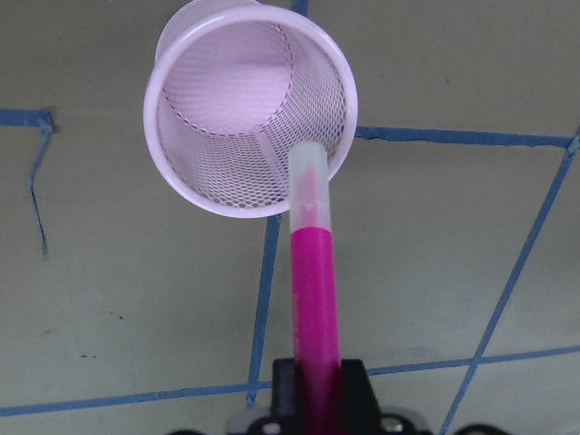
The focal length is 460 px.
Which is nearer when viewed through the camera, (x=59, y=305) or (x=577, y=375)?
(x=59, y=305)

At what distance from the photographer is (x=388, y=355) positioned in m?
0.451

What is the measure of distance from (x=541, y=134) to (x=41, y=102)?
34.9 centimetres

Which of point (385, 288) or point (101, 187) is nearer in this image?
point (101, 187)

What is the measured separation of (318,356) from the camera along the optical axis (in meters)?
0.146

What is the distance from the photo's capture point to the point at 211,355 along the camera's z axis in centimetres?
39.3

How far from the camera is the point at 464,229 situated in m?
0.390

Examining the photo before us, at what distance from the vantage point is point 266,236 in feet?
1.130

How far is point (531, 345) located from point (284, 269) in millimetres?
315

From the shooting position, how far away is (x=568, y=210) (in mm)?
409

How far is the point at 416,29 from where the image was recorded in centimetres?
29.3

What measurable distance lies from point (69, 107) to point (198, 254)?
0.131 metres

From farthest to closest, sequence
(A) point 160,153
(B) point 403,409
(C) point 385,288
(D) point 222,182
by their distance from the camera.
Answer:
1. (B) point 403,409
2. (C) point 385,288
3. (D) point 222,182
4. (A) point 160,153

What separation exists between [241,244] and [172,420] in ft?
0.651

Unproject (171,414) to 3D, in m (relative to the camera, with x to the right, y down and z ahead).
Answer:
(-0.108, 0.179, 0.418)

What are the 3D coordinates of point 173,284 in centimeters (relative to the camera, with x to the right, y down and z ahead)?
(-8.7, 5.0, 34.6)

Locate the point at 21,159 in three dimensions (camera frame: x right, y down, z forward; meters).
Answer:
(-0.160, -0.034, 0.273)

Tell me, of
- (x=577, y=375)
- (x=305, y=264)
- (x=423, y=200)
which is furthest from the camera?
(x=577, y=375)

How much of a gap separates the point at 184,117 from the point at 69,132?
68 mm

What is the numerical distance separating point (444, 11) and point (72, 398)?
403mm

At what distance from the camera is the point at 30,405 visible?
14.64 inches

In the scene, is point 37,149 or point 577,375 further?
point 577,375

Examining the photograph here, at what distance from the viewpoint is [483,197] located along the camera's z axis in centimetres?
37.7
